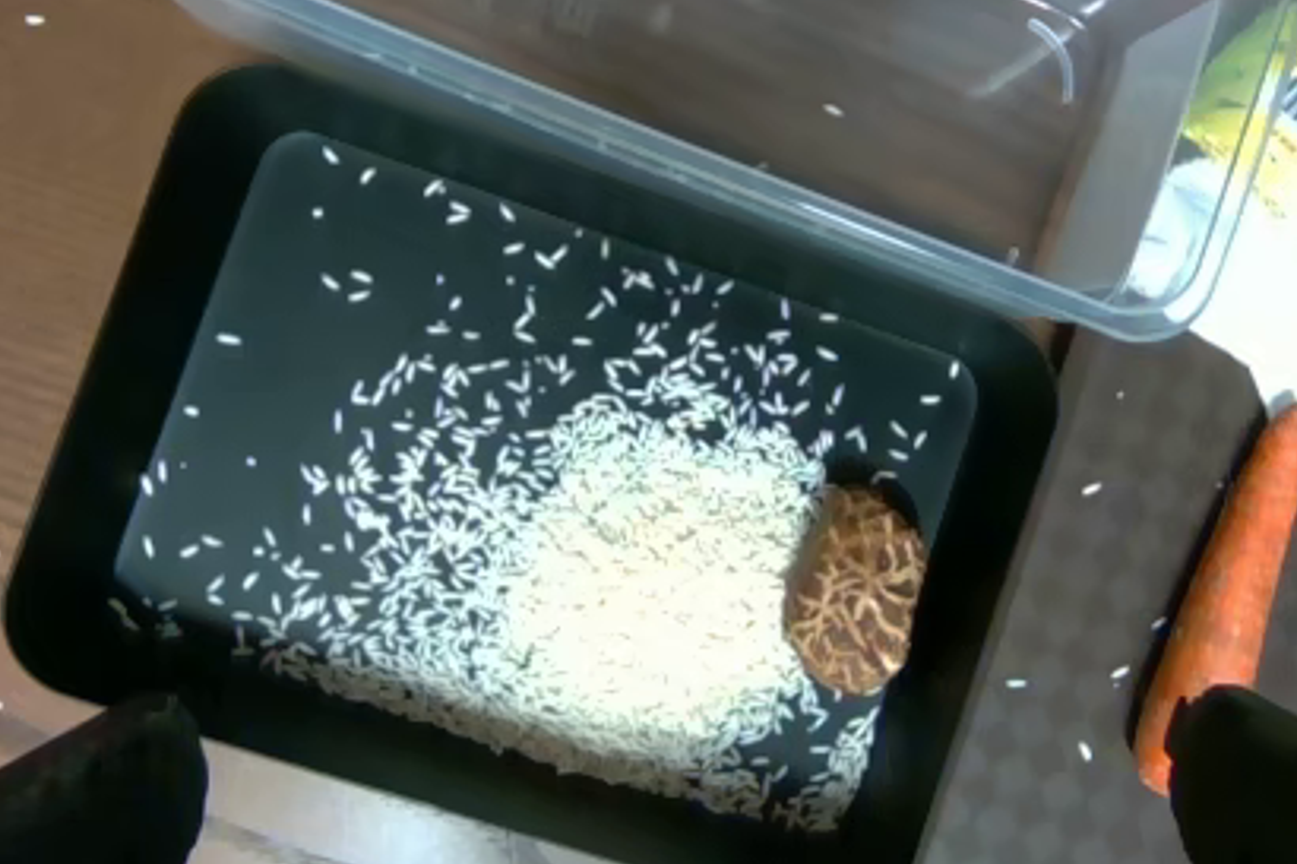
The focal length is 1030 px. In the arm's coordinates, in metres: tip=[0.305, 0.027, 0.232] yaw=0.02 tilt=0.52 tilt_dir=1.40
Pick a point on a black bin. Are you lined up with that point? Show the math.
Black bin: at (86, 495)
Spot straight below the gripper: (611, 521)
Gap right in the image ≈ -0.156 m
Gap up in the image ≈ 0.009 m
Image right, in the arm's axes = (cos(yaw), sin(yaw)) = (cos(0.02), sin(0.02)) = (1.000, 0.020)
Image up, in the arm's axes = (-sin(yaw), cos(yaw)) = (-0.020, 1.000)
Move = gap right × image right + gap up × image up = -0.156 × (1.000, 0.020) + 0.009 × (-0.020, 1.000) = (-0.156, 0.006) m
Goal = tip + move = (0.305, 0.027) + (-0.156, 0.006) = (0.149, 0.033) m
Distance to move = √((-0.156)² + 0.006²) = 0.156 m
Lined up (within 0.02 m)? 0.156 ≥ 0.02, so no
